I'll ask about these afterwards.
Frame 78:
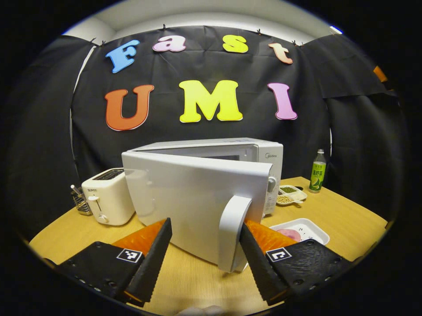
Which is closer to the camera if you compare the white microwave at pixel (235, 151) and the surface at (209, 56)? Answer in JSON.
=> {"result": "white microwave at pixel (235, 151)"}
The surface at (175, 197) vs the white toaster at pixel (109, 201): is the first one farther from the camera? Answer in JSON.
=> {"result": false}
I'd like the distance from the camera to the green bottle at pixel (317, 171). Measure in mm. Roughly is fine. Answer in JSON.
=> {"result_mm": 443}
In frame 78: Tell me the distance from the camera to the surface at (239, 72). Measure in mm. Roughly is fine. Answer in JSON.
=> {"result_mm": 696}
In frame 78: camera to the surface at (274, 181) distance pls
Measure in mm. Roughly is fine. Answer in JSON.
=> {"result_mm": 329}
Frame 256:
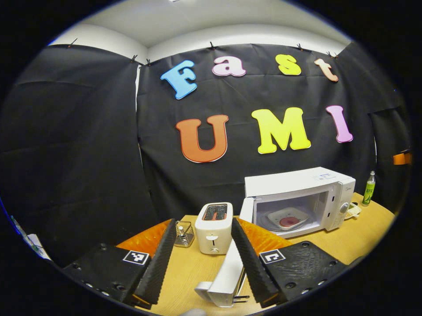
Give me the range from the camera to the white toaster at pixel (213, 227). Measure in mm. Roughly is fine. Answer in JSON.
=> {"result_mm": 365}
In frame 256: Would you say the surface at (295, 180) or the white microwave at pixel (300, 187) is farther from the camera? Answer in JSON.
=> {"result": "surface at (295, 180)"}
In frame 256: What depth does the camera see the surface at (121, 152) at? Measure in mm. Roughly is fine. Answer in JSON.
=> {"result_mm": 664}
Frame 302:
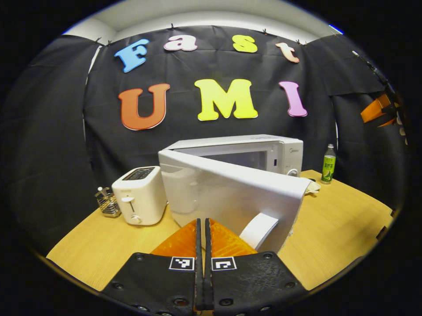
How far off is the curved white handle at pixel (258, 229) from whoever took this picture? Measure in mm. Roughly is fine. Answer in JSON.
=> {"result_mm": 106}
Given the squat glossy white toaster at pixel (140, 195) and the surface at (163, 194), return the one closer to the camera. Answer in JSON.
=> {"result": "squat glossy white toaster at pixel (140, 195)"}
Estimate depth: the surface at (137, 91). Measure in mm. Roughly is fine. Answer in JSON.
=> {"result_mm": 629}
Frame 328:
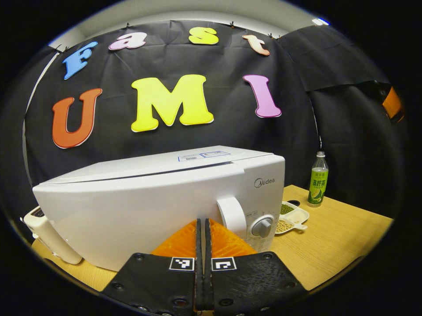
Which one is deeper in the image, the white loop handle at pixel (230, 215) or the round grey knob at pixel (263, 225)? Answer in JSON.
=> {"result": "round grey knob"}
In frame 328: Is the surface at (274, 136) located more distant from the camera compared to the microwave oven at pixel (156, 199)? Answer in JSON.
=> {"result": true}
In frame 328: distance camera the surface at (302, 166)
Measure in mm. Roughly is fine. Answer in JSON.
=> {"result_mm": 652}
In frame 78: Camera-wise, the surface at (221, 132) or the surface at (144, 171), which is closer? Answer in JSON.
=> {"result": "surface at (144, 171)"}
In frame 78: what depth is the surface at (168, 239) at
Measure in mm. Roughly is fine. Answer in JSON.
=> {"result_mm": 115}
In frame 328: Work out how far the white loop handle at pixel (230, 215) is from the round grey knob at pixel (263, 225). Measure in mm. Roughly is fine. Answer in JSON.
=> {"result_mm": 77}
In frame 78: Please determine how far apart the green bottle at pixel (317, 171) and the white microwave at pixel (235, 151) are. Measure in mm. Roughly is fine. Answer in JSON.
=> {"result_mm": 395}
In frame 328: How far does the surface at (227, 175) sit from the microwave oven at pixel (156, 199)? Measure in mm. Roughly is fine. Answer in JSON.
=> {"result_mm": 78}
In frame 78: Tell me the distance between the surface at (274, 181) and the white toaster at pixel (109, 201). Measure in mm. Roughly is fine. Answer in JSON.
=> {"result_mm": 446}
